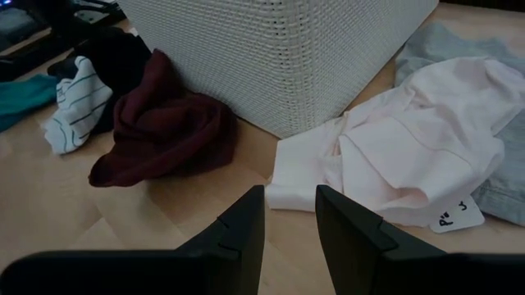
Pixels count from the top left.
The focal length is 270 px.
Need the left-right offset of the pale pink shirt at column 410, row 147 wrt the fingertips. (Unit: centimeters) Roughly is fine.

right: 11

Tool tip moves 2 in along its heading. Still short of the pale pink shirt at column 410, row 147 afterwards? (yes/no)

yes

